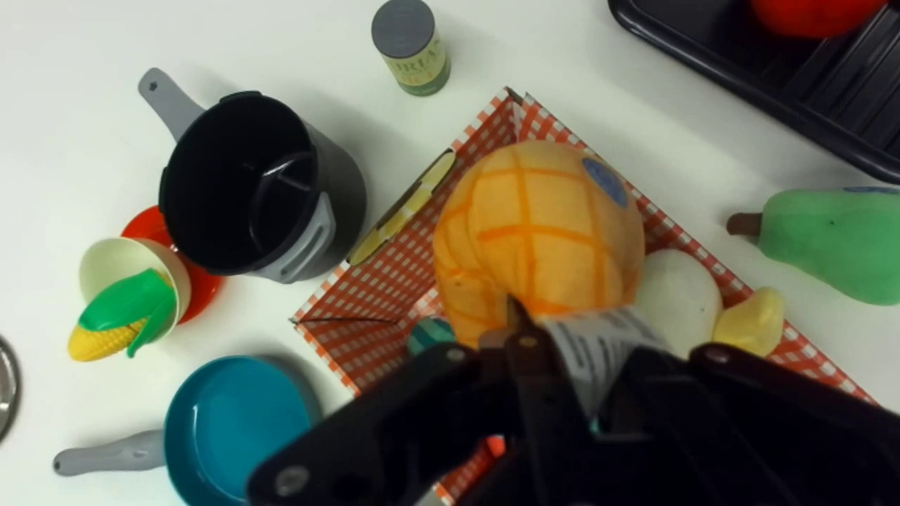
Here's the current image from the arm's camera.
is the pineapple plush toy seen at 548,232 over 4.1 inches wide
nope

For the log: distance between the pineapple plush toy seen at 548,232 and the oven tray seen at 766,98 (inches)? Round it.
11 inches

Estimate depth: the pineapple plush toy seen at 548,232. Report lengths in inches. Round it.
5 inches

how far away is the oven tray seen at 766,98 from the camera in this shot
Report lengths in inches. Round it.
13 inches

